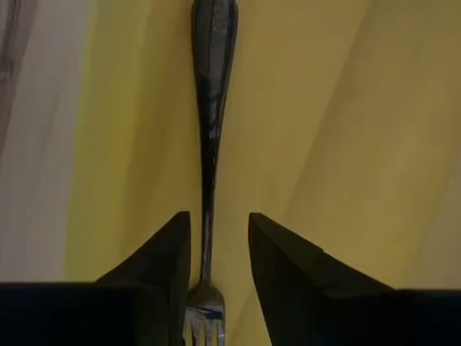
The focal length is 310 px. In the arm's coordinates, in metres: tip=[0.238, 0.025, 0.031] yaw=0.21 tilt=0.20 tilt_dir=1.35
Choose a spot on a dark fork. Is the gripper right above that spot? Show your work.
Dark fork: pixel (208, 114)
Going straight down, the gripper lands at: (212, 200)
Gap right in the image ≈ -0.001 m
Gap up in the image ≈ 0.041 m
Image right, in the arm's axes = (cos(yaw), sin(yaw)) = (cos(0.21), sin(0.21)) = (0.978, 0.208)
Image up, in the arm's axes = (-sin(yaw), cos(yaw)) = (-0.208, 0.978)
Move = gap right · image right + gap up · image up = -0.001 · (0.978, 0.208) + 0.041 · (-0.208, 0.978) = (-0.010, 0.040) m
New position = tip + move = (0.238, 0.025) + (-0.010, 0.040) = (0.228, 0.065) m
Distance to move = √((-0.010)² + 0.040²) = 0.041 m
Lined up (within 0.02 m)? 0.041 ≥ 0.02, so no
